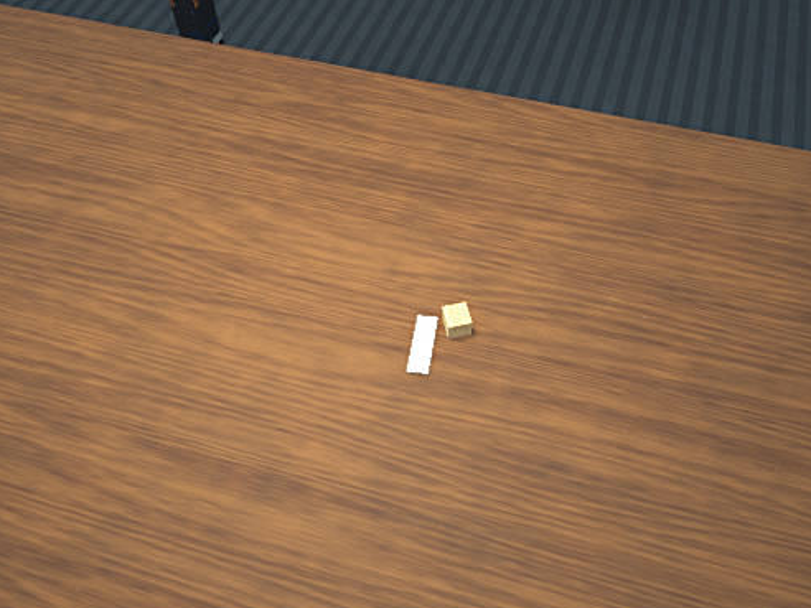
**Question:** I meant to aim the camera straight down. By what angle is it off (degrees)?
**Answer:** 38°.

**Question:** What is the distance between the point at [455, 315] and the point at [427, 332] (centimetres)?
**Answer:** 3.8 centimetres.

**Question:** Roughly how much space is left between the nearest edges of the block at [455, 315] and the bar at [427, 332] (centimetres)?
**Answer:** 0.6 centimetres.

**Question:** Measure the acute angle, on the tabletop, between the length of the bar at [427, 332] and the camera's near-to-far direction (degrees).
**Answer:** 13°.

